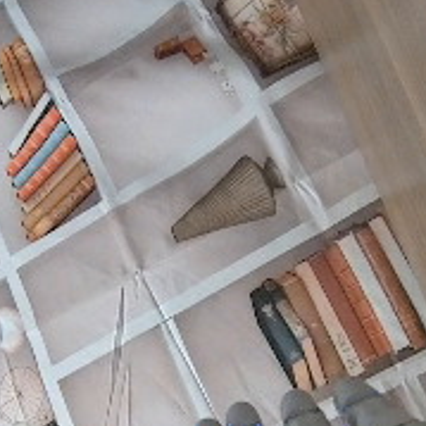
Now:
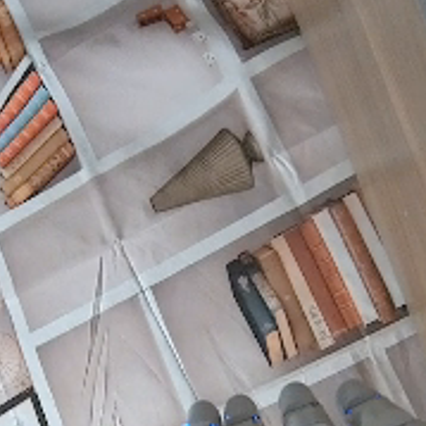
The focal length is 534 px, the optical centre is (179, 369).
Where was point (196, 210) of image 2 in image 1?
[217, 238]
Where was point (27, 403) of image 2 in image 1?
out of view
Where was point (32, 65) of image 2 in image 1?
[51, 101]
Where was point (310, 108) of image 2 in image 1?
[332, 133]
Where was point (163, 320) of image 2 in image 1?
[186, 350]
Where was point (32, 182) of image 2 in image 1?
[52, 215]
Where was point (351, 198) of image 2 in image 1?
[377, 222]
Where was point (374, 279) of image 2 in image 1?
[404, 305]
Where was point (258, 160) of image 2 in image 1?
[279, 187]
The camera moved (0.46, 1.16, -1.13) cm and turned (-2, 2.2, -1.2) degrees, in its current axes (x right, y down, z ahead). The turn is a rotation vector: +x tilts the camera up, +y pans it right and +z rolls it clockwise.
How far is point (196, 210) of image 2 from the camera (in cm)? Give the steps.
Same point in image 1: (217, 238)
Lens distortion: small, but non-square pixels can throw off triangulation
Depth ~ 60.4 cm
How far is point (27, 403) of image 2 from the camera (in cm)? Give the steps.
Same point in image 1: out of view, so can't triangulate
Depth ~ 62.1 cm
